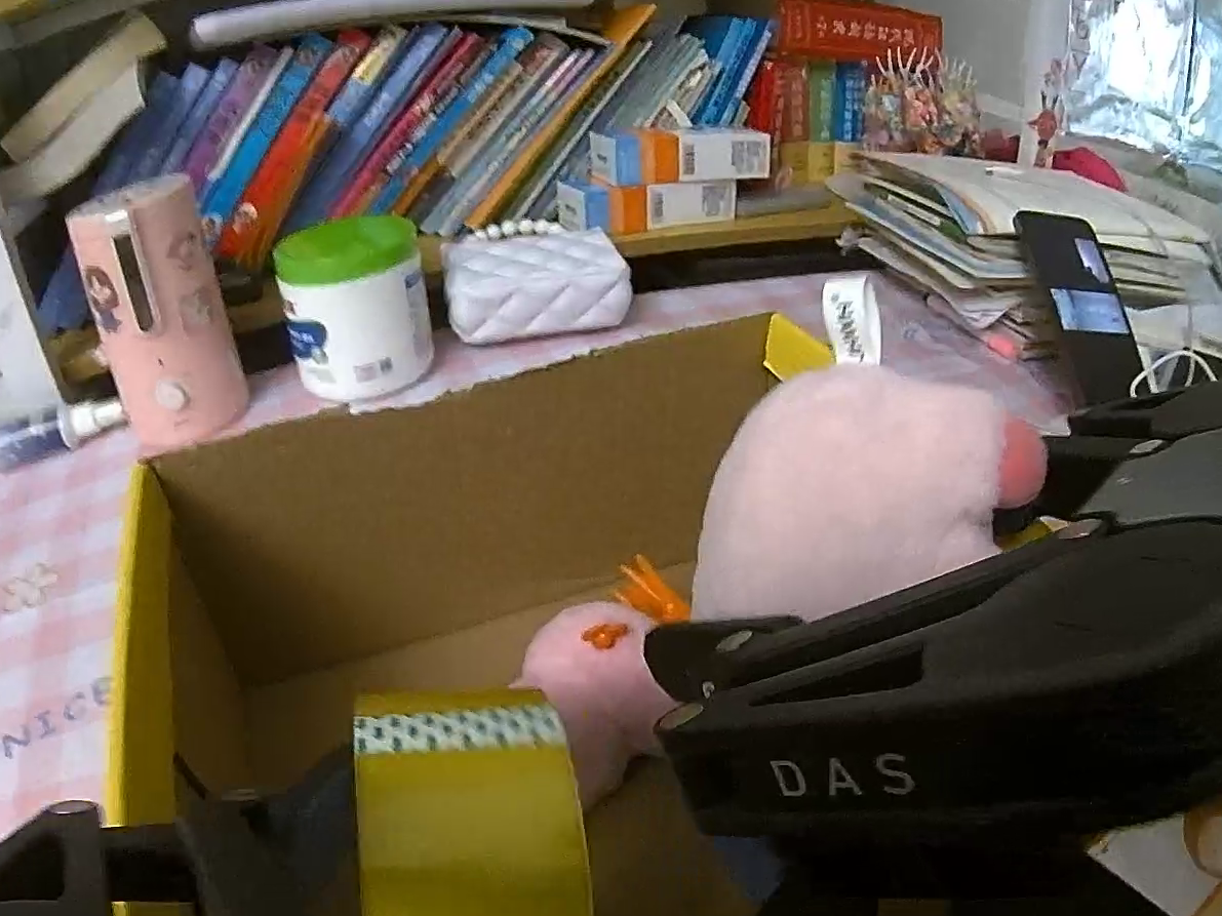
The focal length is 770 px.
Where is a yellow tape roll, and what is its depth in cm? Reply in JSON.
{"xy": [473, 820], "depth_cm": 11.9}
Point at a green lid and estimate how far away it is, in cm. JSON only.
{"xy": [346, 253], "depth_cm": 42.0}
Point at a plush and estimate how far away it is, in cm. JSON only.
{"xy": [842, 471], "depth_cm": 13.9}
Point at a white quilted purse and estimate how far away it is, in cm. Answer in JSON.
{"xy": [535, 286], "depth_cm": 48.4}
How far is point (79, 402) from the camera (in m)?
0.48
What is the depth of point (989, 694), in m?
0.07
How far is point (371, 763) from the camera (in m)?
0.12
